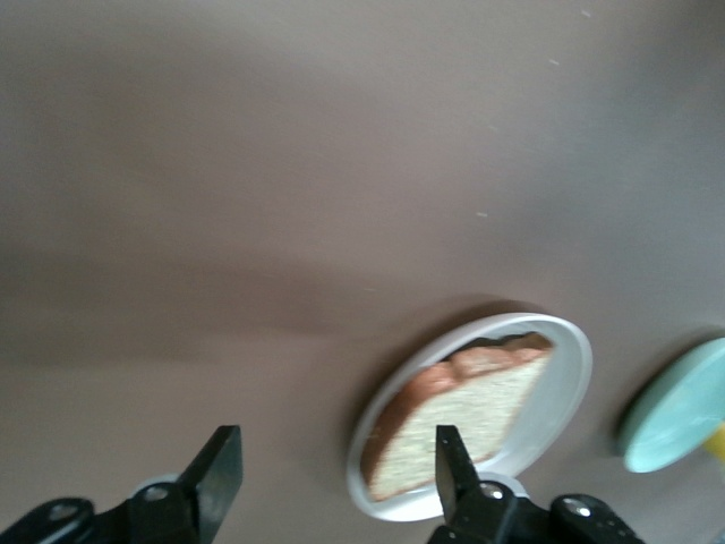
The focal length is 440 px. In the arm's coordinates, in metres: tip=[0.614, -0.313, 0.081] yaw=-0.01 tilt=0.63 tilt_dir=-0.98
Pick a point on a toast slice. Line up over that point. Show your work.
Toast slice: at (474, 391)
Going straight down, the gripper lands at: (282, 310)
Error right in the image ~ 0.109 m
Error up in the image ~ -0.080 m
Image right, in the arm's axes = (cos(yaw), sin(yaw)) = (cos(-0.01), sin(-0.01)) = (1.000, -0.010)
Image up, in the arm's axes = (-sin(yaw), cos(yaw)) = (0.010, 1.000)
Move = error right * image right + error up * image up = 0.109 * (1.000, -0.010) + (-0.080) * (0.010, 1.000) = (0.108, -0.081) m
Goal = tip + move = (0.614, -0.313) + (0.108, -0.081) = (0.722, -0.394) m
Length of the move = sqrt(0.108**2 + (-0.081)**2) = 0.135 m
Lined up already (within 0.02 m)? 0.135 >= 0.02, so no
